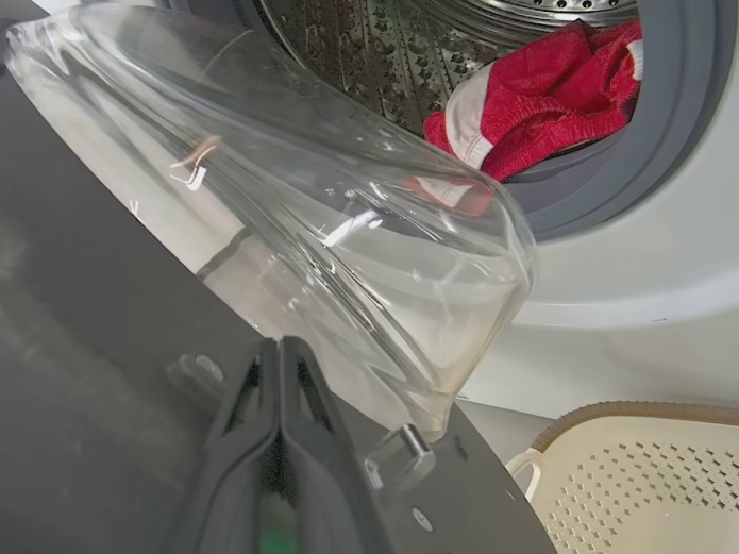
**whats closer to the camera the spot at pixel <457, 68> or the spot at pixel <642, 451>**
The spot at pixel <642, 451>, by the look of it.

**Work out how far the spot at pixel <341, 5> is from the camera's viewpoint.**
Looks like 56.6 centimeters.

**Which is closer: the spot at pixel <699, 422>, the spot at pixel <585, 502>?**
Should be the spot at pixel <699, 422>.

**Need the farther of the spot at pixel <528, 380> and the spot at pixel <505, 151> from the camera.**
That's the spot at pixel <528, 380>.

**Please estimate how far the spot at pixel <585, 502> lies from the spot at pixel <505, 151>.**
approx 31.4 centimeters

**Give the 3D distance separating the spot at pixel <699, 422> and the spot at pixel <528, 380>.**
It comes to 16.9 centimeters.

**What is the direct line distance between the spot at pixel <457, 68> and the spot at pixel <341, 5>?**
That's roughly 14.6 centimeters.

